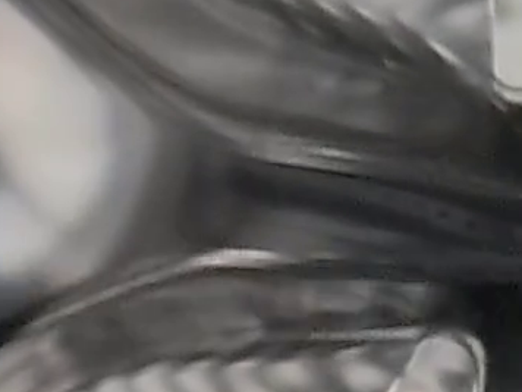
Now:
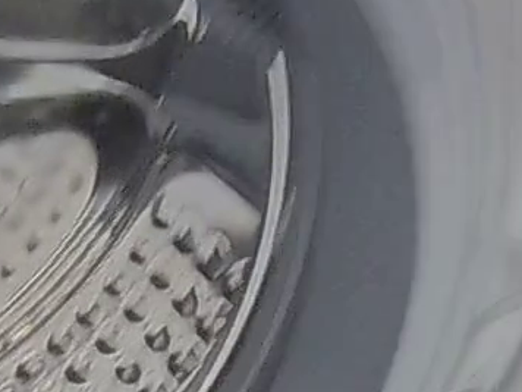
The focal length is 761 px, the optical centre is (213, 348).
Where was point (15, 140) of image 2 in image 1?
[368, 342]
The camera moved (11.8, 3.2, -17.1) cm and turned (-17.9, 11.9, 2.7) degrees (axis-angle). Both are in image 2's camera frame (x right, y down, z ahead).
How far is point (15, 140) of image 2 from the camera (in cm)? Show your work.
In image 1: (368, 342)
Lens distortion: too large to triangulate
Estimated depth ~ 42.6 cm
